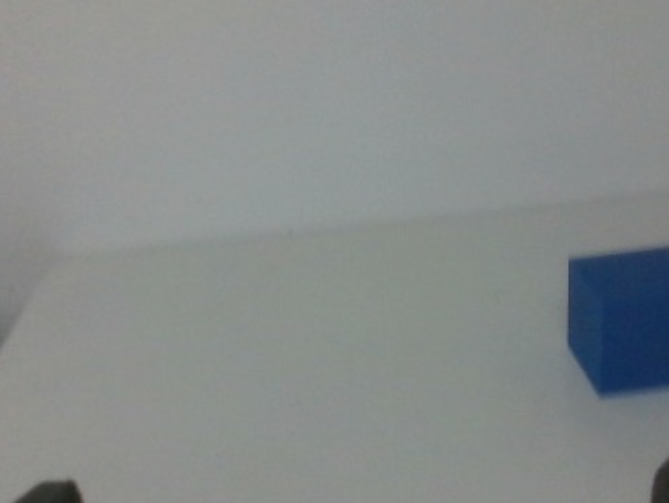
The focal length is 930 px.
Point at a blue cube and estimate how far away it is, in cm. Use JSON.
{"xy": [641, 319], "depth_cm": 42.1}
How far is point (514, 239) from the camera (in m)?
0.612
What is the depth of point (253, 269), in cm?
61.8
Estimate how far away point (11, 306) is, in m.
0.678
